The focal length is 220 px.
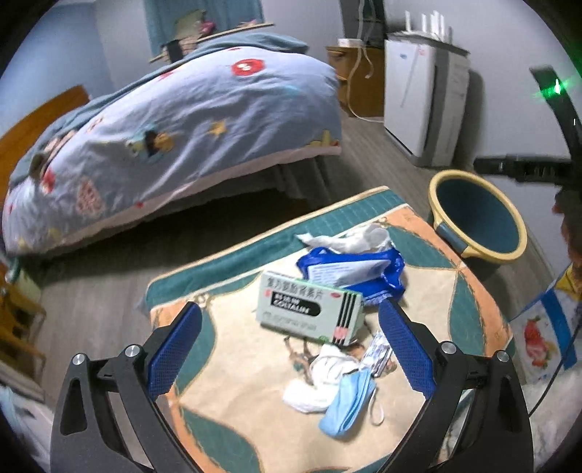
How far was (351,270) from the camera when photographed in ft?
0.92

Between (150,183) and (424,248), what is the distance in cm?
65.6

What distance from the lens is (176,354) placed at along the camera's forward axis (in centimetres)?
7.7

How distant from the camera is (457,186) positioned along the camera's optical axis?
0.42 metres

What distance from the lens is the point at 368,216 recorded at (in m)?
0.39

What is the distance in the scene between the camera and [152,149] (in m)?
0.46

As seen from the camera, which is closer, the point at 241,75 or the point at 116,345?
the point at 241,75

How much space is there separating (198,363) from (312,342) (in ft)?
0.54

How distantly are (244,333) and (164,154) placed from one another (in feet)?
1.54

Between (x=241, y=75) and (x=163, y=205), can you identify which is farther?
(x=163, y=205)

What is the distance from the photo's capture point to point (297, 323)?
270mm

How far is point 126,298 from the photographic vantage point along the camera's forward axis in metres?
0.61

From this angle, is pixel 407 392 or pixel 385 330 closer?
pixel 385 330

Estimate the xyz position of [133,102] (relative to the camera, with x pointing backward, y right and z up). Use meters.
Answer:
(-0.433, -0.457, 0.400)

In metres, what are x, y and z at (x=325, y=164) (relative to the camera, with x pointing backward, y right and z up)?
(-0.624, 0.098, 0.223)

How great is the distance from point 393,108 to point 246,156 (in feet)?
2.91

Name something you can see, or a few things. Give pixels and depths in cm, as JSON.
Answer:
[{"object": "medicine box", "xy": [309, 307], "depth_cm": 26.3}, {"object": "rug", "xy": [233, 382], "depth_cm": 24.4}]

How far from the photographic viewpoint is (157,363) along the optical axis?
61mm
